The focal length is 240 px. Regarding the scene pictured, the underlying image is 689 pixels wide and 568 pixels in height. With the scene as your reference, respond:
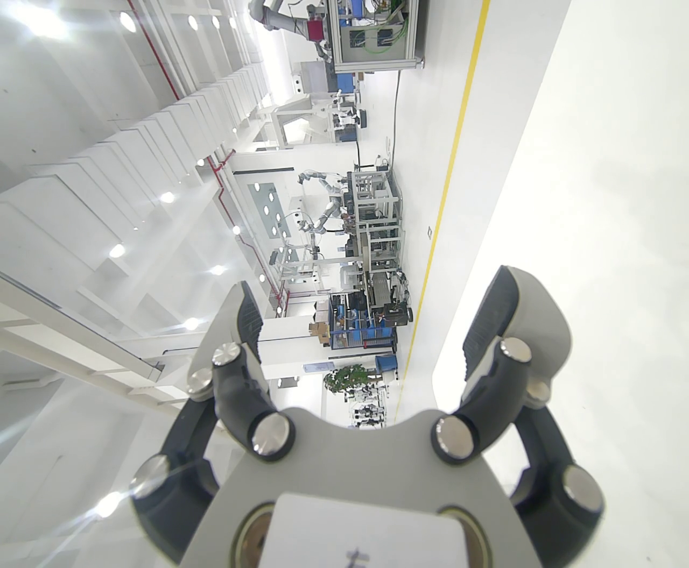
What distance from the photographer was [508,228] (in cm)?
34.2

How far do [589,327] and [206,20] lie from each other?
524.7 centimetres

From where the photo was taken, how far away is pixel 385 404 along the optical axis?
6466mm

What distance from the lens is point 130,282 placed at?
11.931ft

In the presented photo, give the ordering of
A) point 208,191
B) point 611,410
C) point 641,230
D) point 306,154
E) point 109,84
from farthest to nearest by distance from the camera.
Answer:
point 306,154 > point 208,191 > point 109,84 > point 611,410 > point 641,230

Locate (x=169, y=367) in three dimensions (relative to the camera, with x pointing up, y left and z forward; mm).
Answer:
(-1953, 3770, 4605)

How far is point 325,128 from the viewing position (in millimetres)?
4955

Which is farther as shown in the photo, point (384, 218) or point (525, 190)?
point (384, 218)

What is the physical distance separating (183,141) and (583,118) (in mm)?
4050

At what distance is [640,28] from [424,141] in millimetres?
2887

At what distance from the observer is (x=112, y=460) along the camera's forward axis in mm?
3535

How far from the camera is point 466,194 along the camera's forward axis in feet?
6.203

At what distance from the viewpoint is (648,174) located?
173mm

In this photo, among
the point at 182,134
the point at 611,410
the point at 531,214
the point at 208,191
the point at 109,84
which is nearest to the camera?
the point at 611,410

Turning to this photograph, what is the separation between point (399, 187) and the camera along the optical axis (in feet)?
13.814

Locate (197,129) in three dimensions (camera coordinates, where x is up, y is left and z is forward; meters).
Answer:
(1.818, 2.244, 3.207)

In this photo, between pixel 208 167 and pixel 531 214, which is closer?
pixel 531 214

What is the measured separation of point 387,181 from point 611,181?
4416 millimetres

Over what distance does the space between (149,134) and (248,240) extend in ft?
11.694

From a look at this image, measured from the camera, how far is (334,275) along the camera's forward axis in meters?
5.436

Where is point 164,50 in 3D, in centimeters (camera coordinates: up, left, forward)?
(247.0, 229.9, 274.1)

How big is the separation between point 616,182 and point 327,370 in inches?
251.00

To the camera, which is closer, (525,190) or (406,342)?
(525,190)
